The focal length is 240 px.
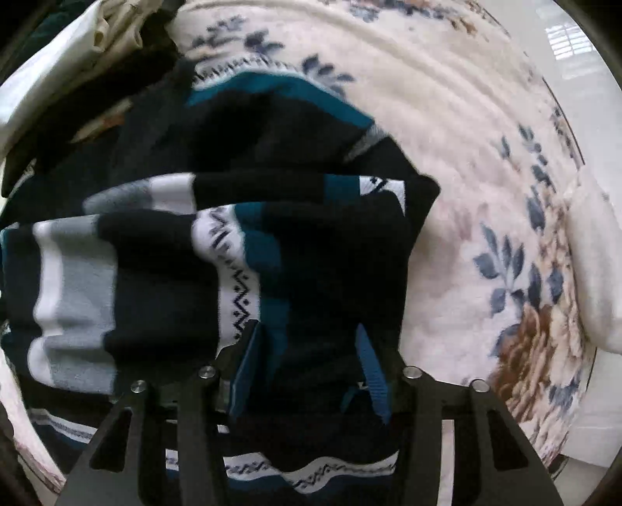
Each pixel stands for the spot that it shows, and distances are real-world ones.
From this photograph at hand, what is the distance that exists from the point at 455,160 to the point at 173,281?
0.213m

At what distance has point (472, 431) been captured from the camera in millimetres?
46

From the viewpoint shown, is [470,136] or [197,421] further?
[470,136]

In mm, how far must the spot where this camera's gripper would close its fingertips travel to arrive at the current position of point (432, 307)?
77

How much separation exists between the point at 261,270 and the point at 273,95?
0.344 ft

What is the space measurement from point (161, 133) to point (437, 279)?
21.8 centimetres

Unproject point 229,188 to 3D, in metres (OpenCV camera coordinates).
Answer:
(-0.048, -0.041, 0.124)

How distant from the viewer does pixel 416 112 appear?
5.80 inches

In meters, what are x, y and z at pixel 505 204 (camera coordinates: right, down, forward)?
(0.163, -0.047, 0.148)

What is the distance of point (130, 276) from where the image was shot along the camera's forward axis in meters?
0.122

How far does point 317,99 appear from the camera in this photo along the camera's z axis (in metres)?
0.118

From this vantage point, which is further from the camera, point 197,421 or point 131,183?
point 131,183

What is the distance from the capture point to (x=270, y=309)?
0.420ft

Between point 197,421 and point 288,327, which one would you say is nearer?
point 197,421

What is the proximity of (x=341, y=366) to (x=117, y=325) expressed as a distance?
14.9 cm

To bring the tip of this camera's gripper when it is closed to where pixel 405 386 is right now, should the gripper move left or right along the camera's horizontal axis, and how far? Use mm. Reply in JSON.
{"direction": "right", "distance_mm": 30}

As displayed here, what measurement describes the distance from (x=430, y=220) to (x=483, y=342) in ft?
0.334

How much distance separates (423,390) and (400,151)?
14.3cm

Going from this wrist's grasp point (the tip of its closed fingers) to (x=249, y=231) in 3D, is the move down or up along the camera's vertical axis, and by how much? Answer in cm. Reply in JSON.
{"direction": "up", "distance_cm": 5.2}

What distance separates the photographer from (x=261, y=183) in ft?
0.410

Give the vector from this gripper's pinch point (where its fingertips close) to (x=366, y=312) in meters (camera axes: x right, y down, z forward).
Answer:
(0.028, -0.008, -0.001)

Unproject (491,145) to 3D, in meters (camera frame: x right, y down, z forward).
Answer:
(0.161, -0.104, 0.152)

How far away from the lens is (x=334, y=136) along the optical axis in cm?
12.7

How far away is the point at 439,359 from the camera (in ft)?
0.454

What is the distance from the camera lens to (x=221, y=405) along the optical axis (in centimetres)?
6.2
